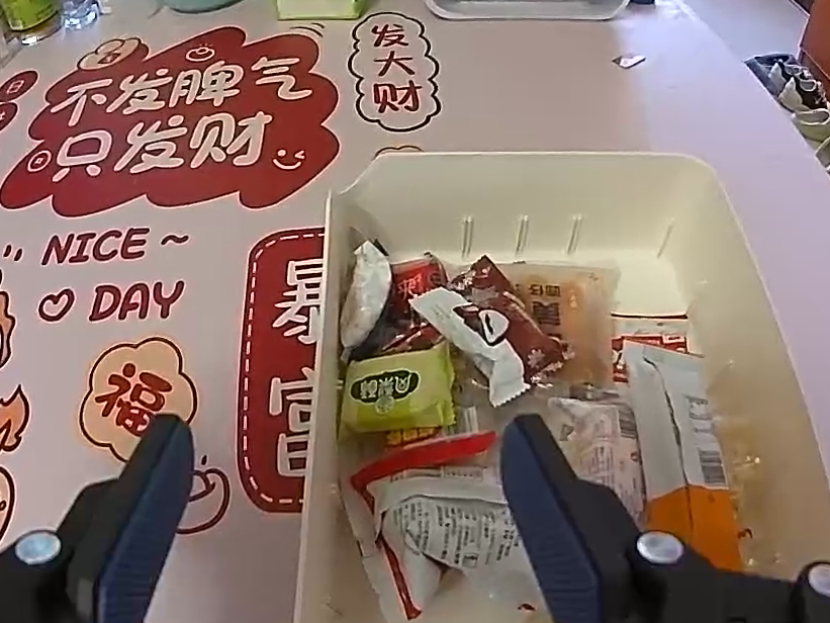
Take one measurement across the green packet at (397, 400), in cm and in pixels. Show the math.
True span ≈ 3.9 cm
Edges: (394, 354), (399, 429)
Span in pixels = √((399 - 394)² + (429 - 354)²) = 75 px
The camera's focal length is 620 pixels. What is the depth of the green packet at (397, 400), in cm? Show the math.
Distance = focal length · true span / span in pixels = 620 · 3.9 / 75 = 32.2 cm
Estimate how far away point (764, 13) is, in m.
2.084
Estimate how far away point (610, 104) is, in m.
0.526
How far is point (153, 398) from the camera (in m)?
0.370
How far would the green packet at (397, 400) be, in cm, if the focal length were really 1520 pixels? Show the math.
Distance = focal length · true span / span in pixels = 1520 · 3.9 / 75 = 79.0 cm
